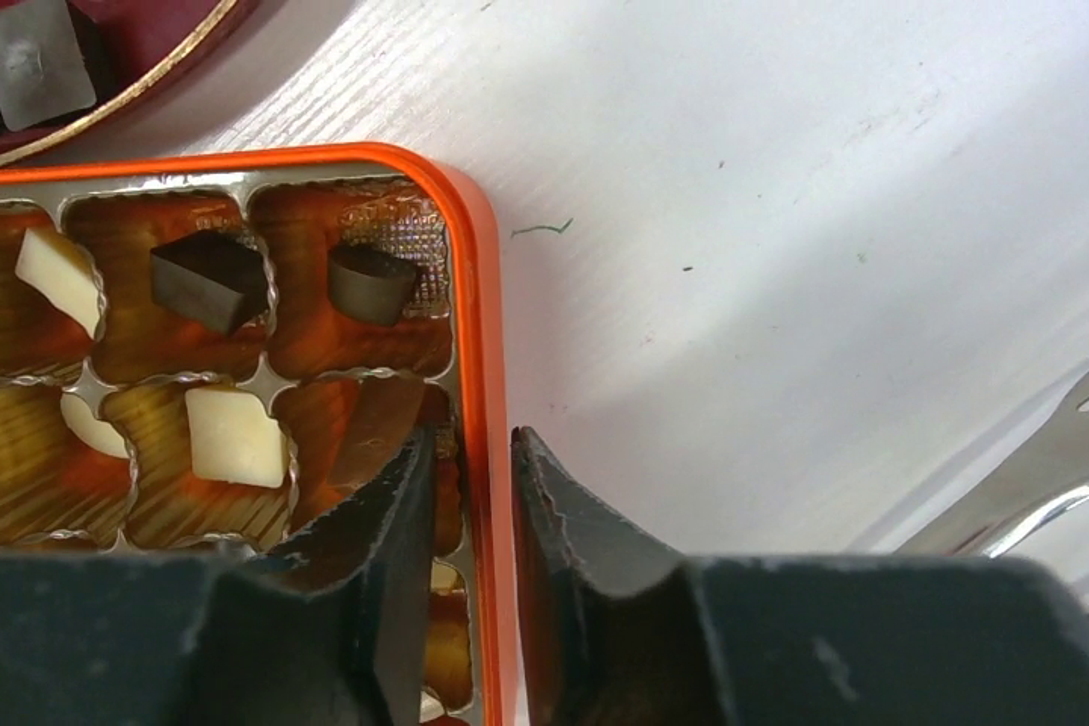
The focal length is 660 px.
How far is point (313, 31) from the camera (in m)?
0.17
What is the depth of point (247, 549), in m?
0.17
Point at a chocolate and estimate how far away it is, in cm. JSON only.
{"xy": [368, 276], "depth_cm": 16.0}
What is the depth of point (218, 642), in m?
0.04
